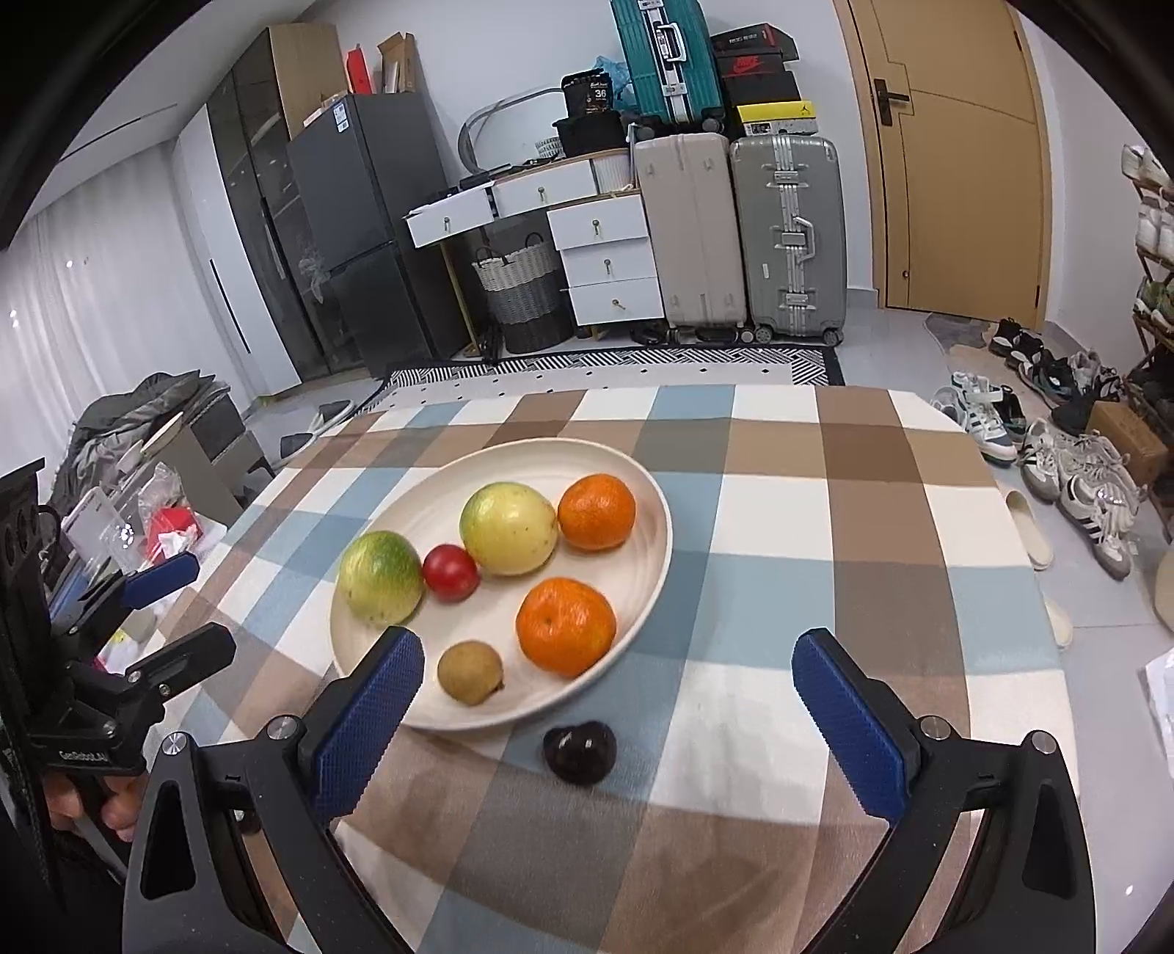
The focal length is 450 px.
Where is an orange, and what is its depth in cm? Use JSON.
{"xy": [564, 624], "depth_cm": 17.1}
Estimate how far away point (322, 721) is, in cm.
6.5
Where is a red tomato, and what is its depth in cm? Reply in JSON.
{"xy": [450, 571], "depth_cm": 22.0}
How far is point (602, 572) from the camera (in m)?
0.226
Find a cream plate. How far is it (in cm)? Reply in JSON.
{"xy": [629, 574], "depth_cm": 22.0}
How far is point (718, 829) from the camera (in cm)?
12.7
